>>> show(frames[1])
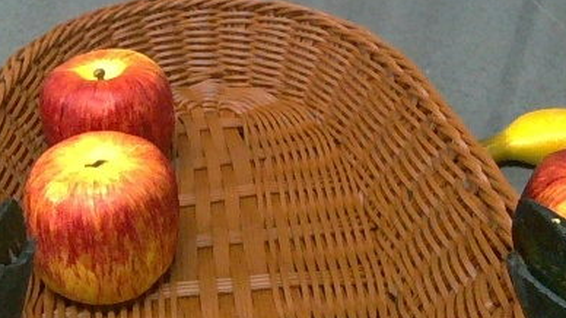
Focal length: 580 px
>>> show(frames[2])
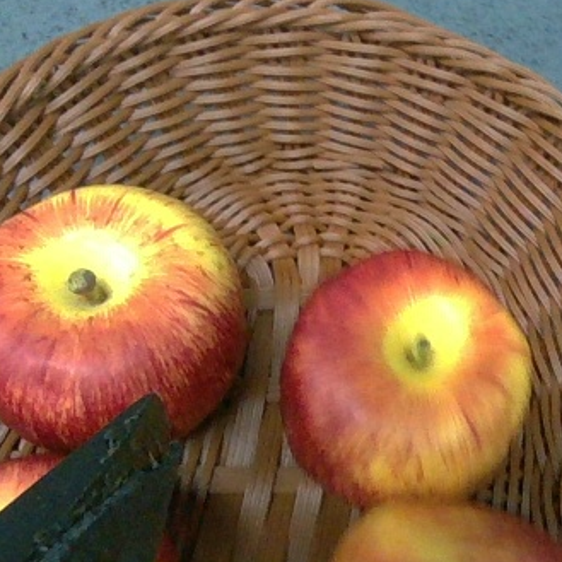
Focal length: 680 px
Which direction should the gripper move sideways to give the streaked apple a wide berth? right
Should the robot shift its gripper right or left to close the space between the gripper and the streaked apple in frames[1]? left
